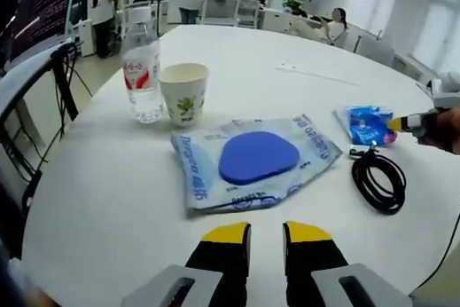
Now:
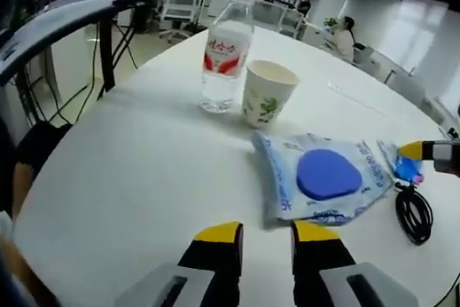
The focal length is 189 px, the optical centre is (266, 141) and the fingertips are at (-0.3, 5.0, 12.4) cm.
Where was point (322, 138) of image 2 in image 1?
[250, 121]
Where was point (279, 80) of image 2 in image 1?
[186, 79]
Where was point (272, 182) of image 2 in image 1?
[185, 175]
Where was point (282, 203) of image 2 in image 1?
[197, 193]
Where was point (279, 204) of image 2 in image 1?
[191, 195]
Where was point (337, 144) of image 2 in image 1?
[269, 123]
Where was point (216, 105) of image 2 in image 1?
[149, 115]
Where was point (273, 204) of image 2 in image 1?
[187, 196]
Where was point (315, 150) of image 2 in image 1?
[242, 134]
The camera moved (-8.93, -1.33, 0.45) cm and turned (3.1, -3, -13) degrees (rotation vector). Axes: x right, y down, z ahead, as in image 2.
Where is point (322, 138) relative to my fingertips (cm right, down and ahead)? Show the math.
In image 1: (250, 121)
Lens distortion: small
Corrected for the turn = (250, 121) rotated by (-3.1, 3, 13) degrees = (264, 129)
Parallax in x = 264 − 322 = -58 px
Pixels from centre = 264 − 266 = -2 px
Depth = (focal length × move right − pixels from centre × move ahead) ÷ parallax = (189 × (-8.93) − (-2) × 0.45) ÷ (-58) = (-1687.77 − (-0.9)) ÷ (-58) = -1686.87 ÷ (-58) = 29.1 cm
Right of the camera ≈ 8.8 cm
Down from the camera ≈ -0.5 cm
Offset = (right, down, depth) − fingertips = (8.8, -0.5, 29.1) − (-0.3, 5.0, 12.4) = (9.1, -5.5, 16.7) cm
Between the fingers? no
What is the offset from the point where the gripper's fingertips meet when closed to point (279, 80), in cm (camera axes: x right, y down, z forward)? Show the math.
In image 1: (186, 79)
Lens distortion: too large to triangulate
Depth ≈ 25.6 cm
Right of the camera ≈ 1.8 cm
Down from the camera ≈ -8.7 cm
Offset = (right, down, depth) − fingertips = (1.8, -8.7, 25.6) − (-0.3, 5.0, 12.4) = (2.1, -13.7, 13.2) cm
Between the fingers? no
